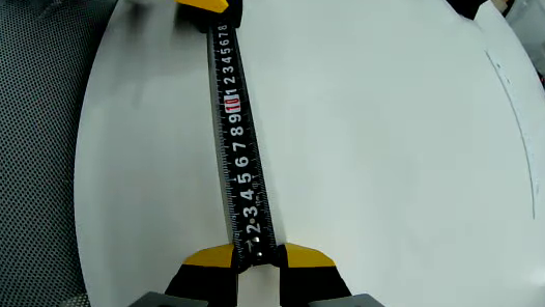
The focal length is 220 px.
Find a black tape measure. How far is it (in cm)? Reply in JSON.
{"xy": [241, 177], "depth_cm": 12.0}
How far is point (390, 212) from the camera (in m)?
0.13
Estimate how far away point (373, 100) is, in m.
0.16
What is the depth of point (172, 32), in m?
0.19
